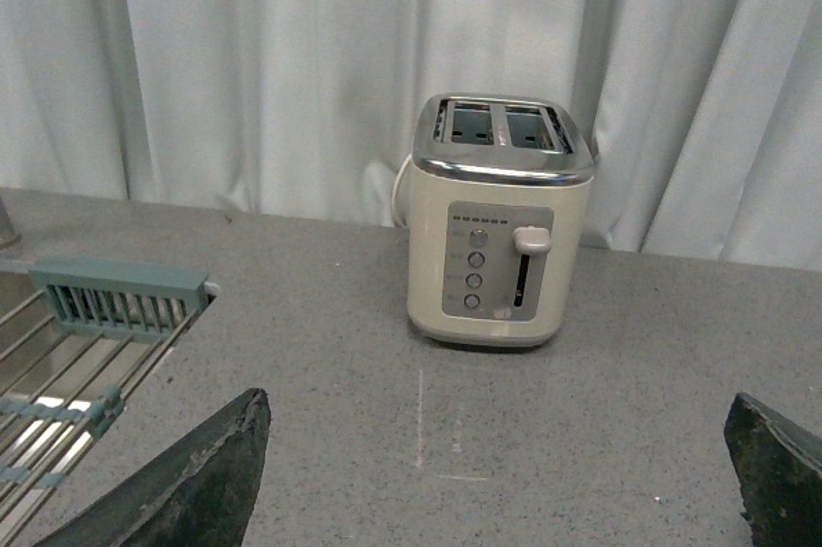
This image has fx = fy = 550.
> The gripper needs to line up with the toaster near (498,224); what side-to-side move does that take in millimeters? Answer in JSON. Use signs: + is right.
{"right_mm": 35}
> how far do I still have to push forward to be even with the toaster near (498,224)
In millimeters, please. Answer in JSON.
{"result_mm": 334}
